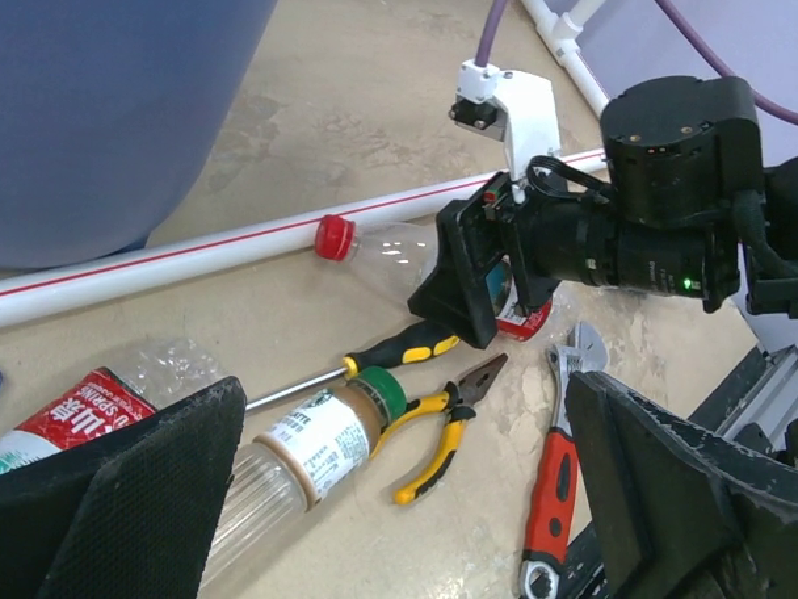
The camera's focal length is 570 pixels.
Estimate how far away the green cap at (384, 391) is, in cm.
37.3
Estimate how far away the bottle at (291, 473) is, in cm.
32.0
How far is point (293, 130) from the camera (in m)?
0.48
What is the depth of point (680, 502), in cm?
8.3
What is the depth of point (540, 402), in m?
0.49
